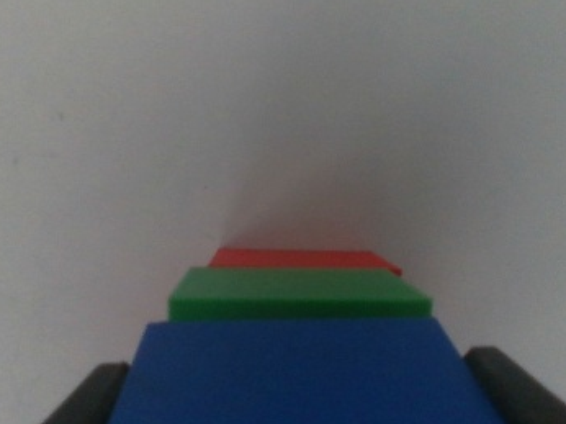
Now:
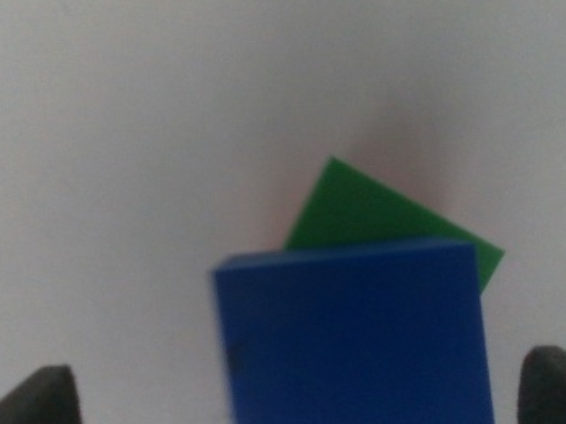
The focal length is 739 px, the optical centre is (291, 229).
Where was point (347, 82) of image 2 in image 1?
[424, 95]
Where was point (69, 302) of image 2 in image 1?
[8, 221]
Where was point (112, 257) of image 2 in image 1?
[77, 189]
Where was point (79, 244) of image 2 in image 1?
[44, 159]
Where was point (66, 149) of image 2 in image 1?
[70, 43]
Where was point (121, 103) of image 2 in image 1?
[156, 15]
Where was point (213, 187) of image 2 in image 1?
[225, 154]
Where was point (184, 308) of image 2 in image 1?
[139, 278]
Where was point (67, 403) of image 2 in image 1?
on the gripper
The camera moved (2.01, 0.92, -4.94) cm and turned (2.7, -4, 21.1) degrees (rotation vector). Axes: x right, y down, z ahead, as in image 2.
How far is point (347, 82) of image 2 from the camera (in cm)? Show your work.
Match in image 1: (424, 95)
Lens distortion: small
Without the rotation = (424, 95) rotated by (-2.7, 4, -21.1) degrees = (424, 80)
Parallax in x = 424 - 347 = 77 px
Pixels from centre = 424 - 291 = 133 px
Depth = (focal length * move right - pixels from centre * move ahead) / parallax = (739 * 2.01 - 133 * (-4.94)) / 77 = (1485.39 - (-657.02)) / 77 = 2142.41 / 77 = 27.8 cm
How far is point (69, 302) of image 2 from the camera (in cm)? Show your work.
Match in image 1: (8, 221)
Lens distortion: small
Without the rotation = (8, 221) rotated by (-2.7, 4, -21.1) degrees = (86, 346)
Parallax in y = 346 - 302 = 44 px
Pixels from centre = 346 - 229 = 117 px
Depth = (focal length * move down - pixels from centre * move ahead) / parallax = (739 * 0.92 - 117 * (-4.94)) / 44 = (679.88 - (-577.98)) / 44 = 1257.86 / 44 = 28.6 cm
